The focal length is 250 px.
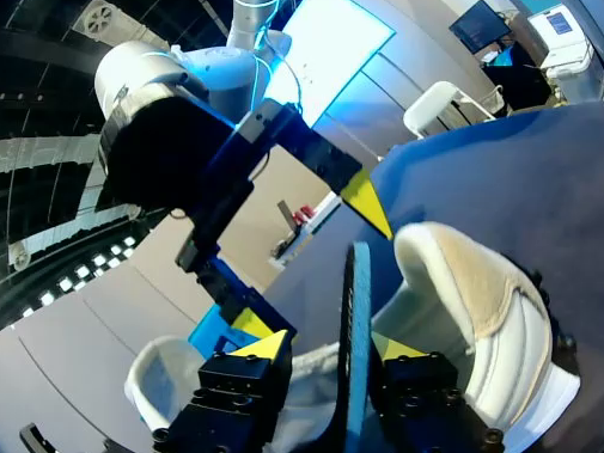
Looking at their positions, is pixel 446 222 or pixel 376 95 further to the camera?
pixel 376 95

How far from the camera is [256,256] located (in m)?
2.549

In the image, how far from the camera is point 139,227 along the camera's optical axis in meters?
5.262

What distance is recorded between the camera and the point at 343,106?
1910 millimetres

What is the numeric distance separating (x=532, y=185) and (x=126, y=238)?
658.0 centimetres

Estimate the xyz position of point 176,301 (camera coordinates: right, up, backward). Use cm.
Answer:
(-128.2, -73.6, -224.9)

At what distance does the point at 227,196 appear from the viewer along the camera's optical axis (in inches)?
6.33

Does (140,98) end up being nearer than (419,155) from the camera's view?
Yes

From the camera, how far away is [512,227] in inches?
6.62

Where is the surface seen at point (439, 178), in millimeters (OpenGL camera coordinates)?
(227, 83, -373)

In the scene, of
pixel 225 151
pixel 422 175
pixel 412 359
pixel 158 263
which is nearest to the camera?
pixel 412 359

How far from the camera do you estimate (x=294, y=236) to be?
1771 mm

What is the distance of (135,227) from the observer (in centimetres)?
521.8

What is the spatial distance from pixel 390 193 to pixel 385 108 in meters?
1.676

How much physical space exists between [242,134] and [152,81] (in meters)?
0.104

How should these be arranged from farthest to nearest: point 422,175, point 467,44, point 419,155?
point 467,44, point 419,155, point 422,175

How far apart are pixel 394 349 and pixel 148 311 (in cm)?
248.4

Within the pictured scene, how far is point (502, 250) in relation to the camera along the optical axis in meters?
0.165

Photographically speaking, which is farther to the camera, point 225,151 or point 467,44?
point 467,44

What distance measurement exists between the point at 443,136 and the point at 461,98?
1.170 m

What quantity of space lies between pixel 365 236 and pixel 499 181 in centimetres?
29.5

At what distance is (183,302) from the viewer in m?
2.278

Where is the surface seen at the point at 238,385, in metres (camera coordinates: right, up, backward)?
(-0.022, -0.051, -0.068)
